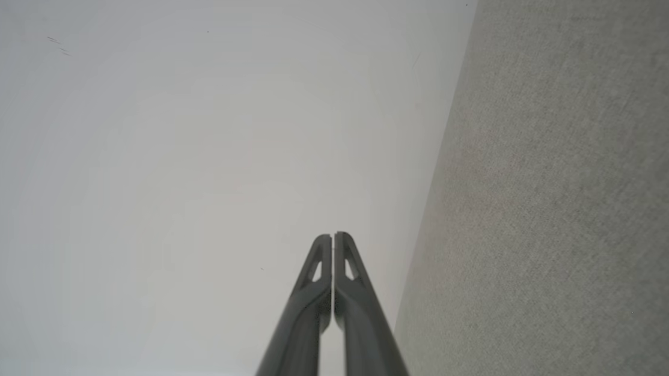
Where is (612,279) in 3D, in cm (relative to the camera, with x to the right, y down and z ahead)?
(13.5, 4.5, 14.3)

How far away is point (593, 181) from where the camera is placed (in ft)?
0.51

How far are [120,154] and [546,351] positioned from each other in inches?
25.32

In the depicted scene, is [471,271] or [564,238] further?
[471,271]

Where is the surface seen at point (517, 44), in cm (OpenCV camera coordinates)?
(13.9, -11.0, 22.8)

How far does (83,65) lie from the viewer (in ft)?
1.49

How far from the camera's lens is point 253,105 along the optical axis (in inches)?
20.07

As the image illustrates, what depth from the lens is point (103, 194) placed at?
55.3cm

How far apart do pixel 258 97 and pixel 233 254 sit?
34.4 centimetres

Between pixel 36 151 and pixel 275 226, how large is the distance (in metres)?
0.45

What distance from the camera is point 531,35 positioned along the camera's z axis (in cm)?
21.1

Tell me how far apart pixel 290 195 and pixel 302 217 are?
0.06 metres

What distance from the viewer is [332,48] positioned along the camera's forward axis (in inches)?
19.04

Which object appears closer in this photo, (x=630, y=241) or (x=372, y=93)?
(x=630, y=241)

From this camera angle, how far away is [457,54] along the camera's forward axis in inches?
20.21

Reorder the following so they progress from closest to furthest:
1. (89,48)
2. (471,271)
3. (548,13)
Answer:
(548,13), (471,271), (89,48)

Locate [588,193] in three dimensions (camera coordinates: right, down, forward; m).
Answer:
(0.135, 0.003, 0.158)

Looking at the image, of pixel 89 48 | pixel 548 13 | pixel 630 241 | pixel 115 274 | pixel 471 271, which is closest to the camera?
pixel 630 241

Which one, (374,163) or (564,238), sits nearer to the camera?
(564,238)

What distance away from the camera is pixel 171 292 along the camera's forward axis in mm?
671

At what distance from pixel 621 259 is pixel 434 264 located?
0.24 meters

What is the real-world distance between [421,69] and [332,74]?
15.0 cm

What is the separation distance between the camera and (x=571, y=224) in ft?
0.55
